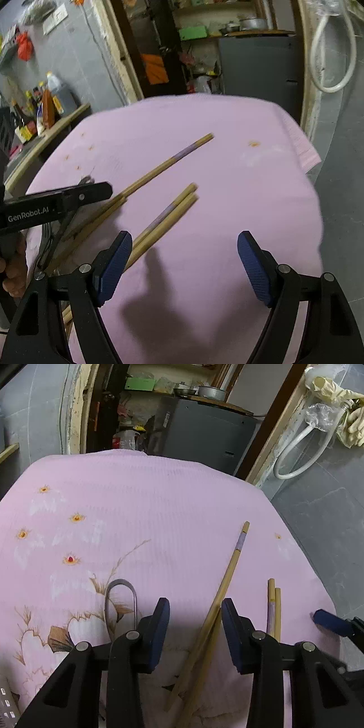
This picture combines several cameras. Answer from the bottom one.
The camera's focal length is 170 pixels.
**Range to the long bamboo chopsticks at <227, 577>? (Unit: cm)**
15.8 cm

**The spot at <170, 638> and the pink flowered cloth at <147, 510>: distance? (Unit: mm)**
131 mm

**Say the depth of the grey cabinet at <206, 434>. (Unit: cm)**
78.0 cm

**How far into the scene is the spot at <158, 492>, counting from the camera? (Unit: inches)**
8.1 in

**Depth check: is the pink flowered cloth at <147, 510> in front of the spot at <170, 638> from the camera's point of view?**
No

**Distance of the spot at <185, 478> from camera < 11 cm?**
No

